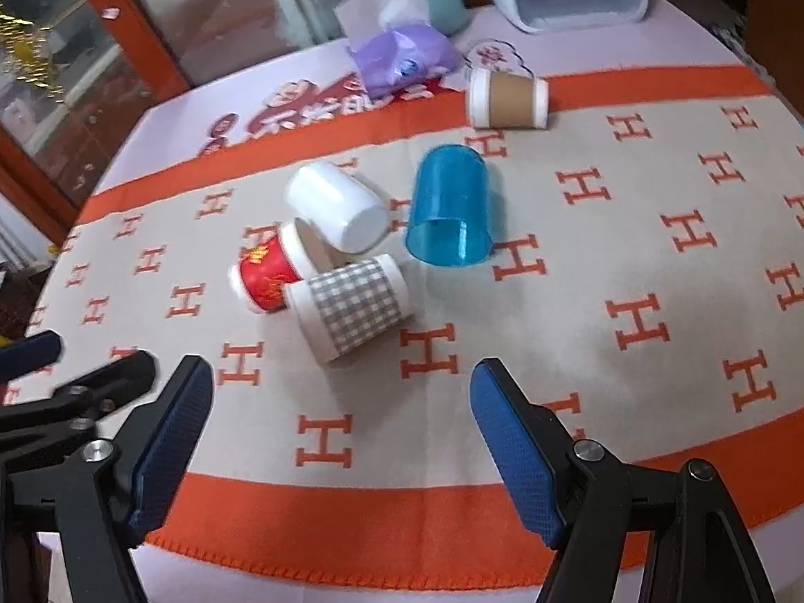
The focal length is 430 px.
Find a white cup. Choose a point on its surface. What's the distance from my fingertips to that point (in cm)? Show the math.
Where the fingertips would meet: at (343, 375), depth ≈ 12.9 cm
White cup: at (346, 212), depth ≈ 38.7 cm
Ahead = object depth − fingertip depth = 38.7 − 12.9 = 25.8 cm
Right of the fingertips ≈ 0.5 cm
Down from the fingertips ≈ -7.8 cm
Total distance = √(ahead² + right² + down²) = √(25.8² + 0.5² + (-7.8)²) = 27.0 cm
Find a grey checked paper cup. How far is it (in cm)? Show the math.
Position in the image: (346, 306)
Opposite edges: (301, 328), (402, 277)
Apparent size = √((402 − 301)² + (328 − 277)²) = 113 px
Real size ≈ 8.7 cm
Depth = focal length × real size ÷ apparent size = 430 × 8.7 ÷ 113 = 33.1 cm
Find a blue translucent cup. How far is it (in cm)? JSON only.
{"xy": [450, 212], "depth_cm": 33.4}
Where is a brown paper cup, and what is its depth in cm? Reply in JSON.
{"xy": [500, 100], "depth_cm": 41.3}
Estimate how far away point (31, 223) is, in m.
1.265
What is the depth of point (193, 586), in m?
0.266
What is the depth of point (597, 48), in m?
0.497
